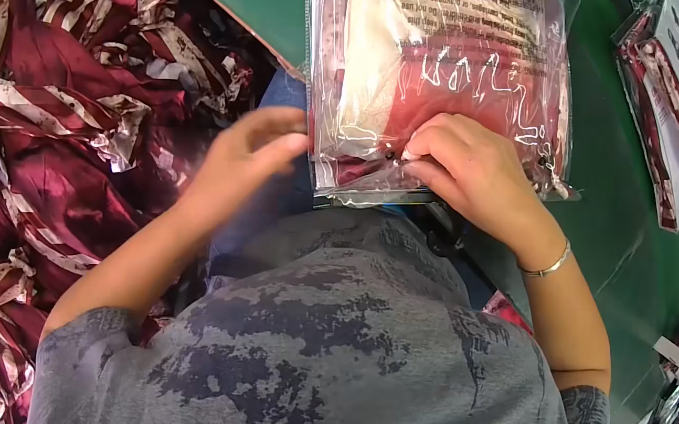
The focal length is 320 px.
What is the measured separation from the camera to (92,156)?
1.157ft

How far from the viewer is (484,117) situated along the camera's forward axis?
269 millimetres

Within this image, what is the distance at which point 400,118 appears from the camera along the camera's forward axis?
27.4cm

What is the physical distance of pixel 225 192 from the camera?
255 mm

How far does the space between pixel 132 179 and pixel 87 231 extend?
0.112 meters

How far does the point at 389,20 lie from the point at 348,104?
0.082 m

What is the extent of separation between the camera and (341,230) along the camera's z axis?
35.6 cm

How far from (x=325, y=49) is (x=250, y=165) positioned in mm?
126

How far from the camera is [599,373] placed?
0.231 meters

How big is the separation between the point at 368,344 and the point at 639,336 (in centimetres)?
99.9

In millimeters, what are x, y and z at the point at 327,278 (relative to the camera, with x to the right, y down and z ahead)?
(-7, 38, 184)

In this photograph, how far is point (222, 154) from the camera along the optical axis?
26.5 cm

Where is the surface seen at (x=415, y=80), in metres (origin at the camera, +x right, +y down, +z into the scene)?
(0.063, -0.111, 0.250)

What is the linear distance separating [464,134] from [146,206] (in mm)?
487

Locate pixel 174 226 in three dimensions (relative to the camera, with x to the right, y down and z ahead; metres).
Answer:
(-0.143, 0.012, 0.254)

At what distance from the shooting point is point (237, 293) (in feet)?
0.581

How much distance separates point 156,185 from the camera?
1.558 feet
